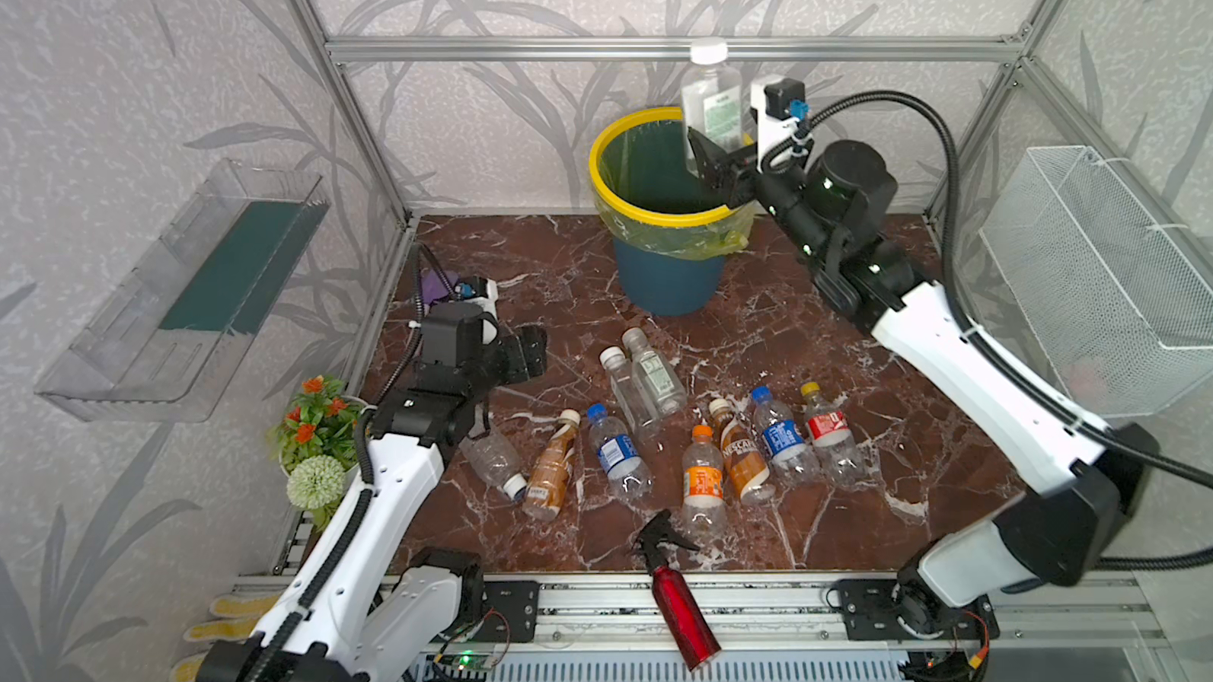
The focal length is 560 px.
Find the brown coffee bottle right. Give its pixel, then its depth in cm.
(741, 449), 84.0 cm
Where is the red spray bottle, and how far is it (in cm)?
(681, 614), 72.3 cm
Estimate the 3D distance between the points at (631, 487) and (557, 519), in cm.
12.0
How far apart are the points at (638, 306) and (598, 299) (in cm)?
8.1
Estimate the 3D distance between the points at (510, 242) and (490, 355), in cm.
53.5
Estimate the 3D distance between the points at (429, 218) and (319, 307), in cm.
33.3
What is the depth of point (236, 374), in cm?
62.0
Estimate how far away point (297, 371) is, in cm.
92.4
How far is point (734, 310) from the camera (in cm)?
107.8
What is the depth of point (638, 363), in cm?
94.2
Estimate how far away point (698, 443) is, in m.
0.873
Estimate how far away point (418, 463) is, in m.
0.513
